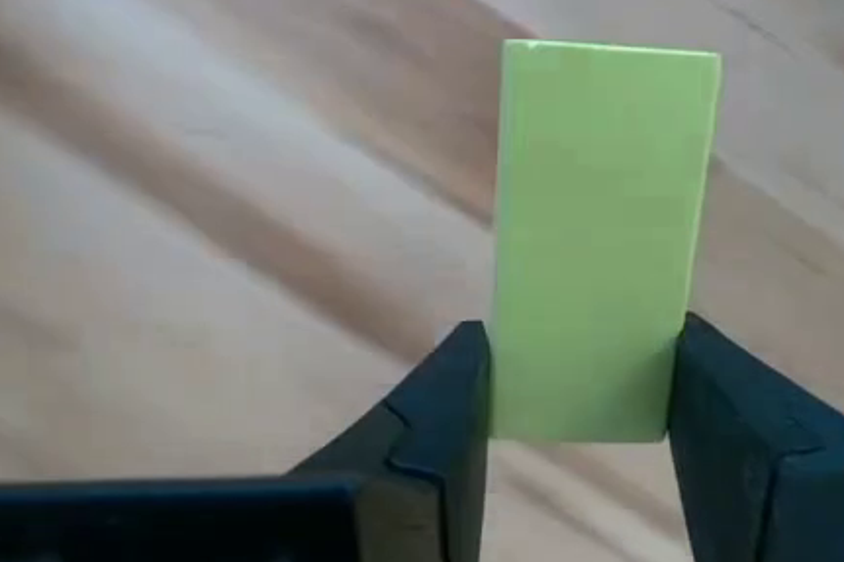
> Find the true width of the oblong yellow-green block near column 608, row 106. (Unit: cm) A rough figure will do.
3 cm
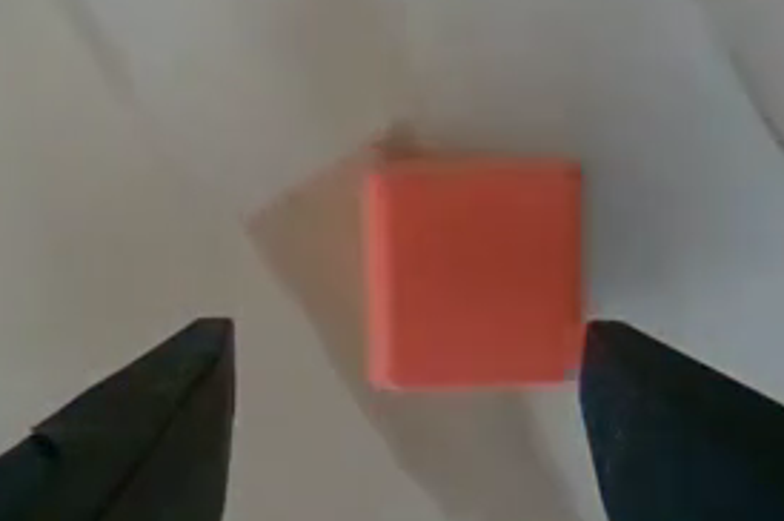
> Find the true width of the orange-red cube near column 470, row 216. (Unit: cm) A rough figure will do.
3 cm
